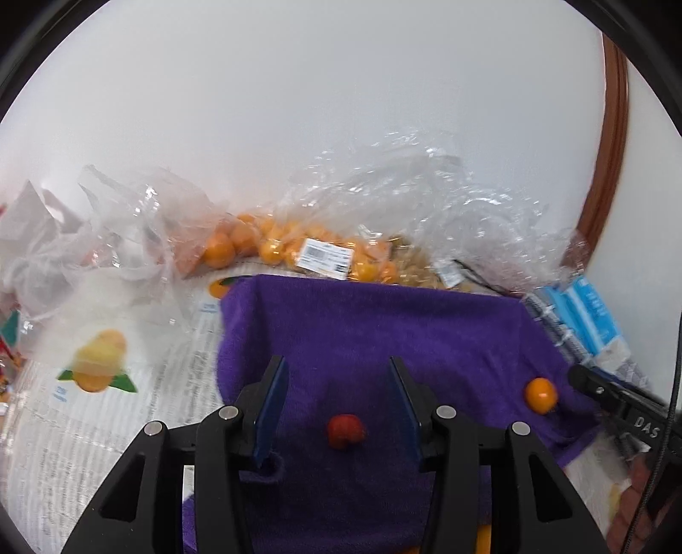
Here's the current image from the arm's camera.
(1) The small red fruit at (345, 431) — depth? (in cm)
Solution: 14.0 cm
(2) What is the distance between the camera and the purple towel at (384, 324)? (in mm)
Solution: 248 mm
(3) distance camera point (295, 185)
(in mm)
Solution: 321 mm
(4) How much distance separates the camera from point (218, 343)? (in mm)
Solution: 200 mm
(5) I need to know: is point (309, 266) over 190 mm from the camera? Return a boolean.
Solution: true
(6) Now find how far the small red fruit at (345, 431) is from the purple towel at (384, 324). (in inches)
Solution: 5.0 in
